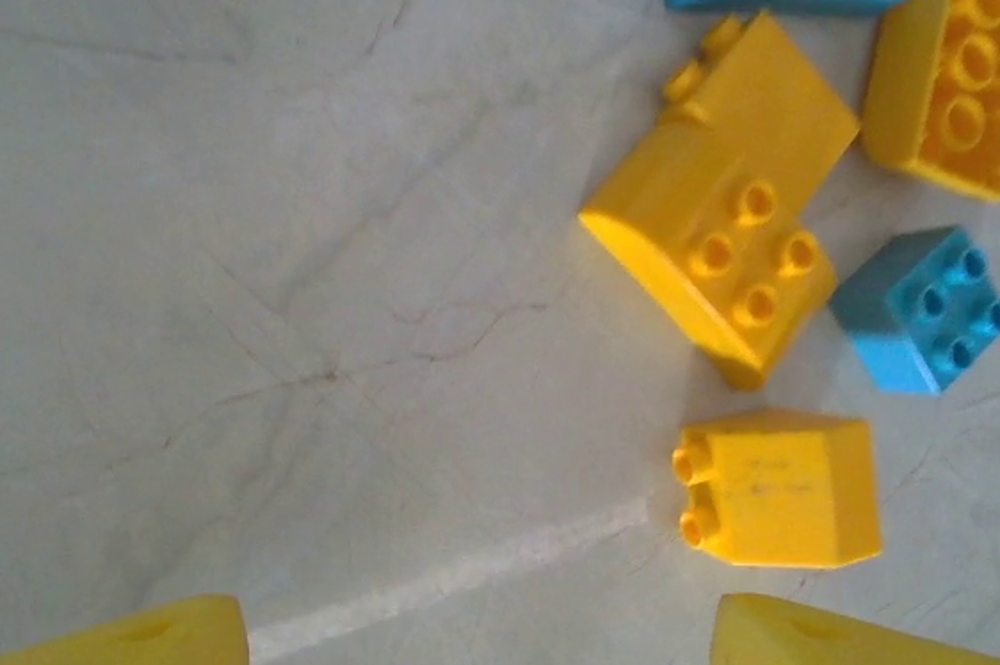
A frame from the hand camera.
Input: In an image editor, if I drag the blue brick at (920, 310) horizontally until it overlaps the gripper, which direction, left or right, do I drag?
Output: left
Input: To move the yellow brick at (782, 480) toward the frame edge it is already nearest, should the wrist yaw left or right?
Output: left
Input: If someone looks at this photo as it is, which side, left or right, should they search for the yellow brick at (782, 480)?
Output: right
